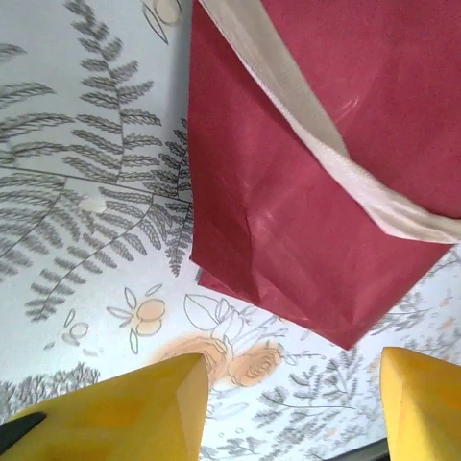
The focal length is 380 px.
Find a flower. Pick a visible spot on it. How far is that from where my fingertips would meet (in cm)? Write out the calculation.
Where the fingertips would meet: pixel (290, 368), depth ≈ 9.4 cm
Flower: pixel (262, 359), depth ≈ 19.6 cm
Forward = object depth - fingertip depth = 19.6 - 9.4 = 10.2 cm
Right of the fingertips ≈ -1.3 cm
Down from the fingertips ≈ 3.3 cm
Straight-line distance = √(forward² + right² + down²) = √(10.2² + (-1.3)² + 3.3²) = 10.8 cm
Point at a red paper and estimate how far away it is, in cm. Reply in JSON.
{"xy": [446, 95], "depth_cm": 14.3}
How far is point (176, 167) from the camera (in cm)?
12.0
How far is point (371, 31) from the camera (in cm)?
11.8
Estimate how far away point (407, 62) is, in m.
0.129
